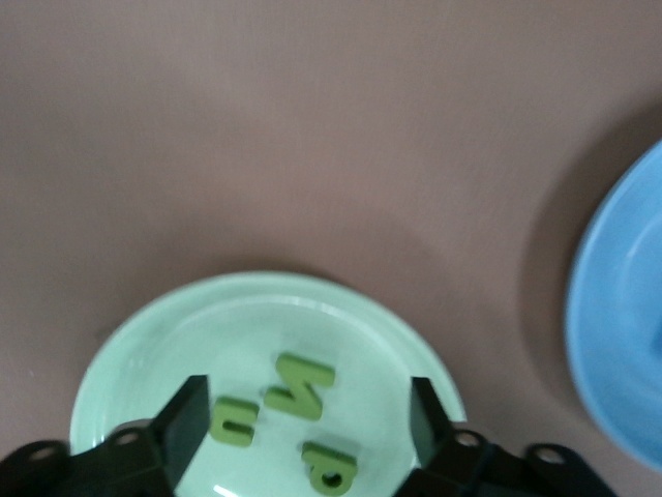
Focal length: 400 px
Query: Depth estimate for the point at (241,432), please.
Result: I'd estimate 21.2 centimetres.
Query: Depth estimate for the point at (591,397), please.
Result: I'd estimate 19.3 centimetres.
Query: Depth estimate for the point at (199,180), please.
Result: I'd estimate 19.7 centimetres.
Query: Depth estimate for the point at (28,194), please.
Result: I'd estimate 19.8 centimetres.
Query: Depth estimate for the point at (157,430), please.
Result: I'd estimate 11.7 centimetres.
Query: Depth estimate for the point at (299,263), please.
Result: I'd estimate 20.5 centimetres.
